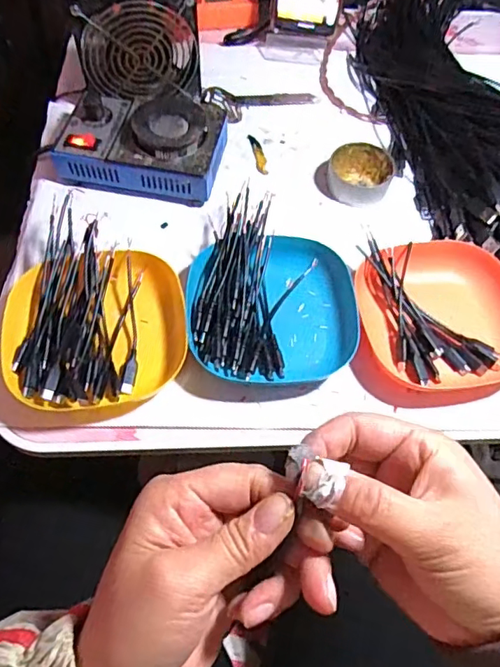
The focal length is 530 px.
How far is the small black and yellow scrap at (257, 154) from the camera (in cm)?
56.1
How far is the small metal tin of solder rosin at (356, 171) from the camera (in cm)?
53.8
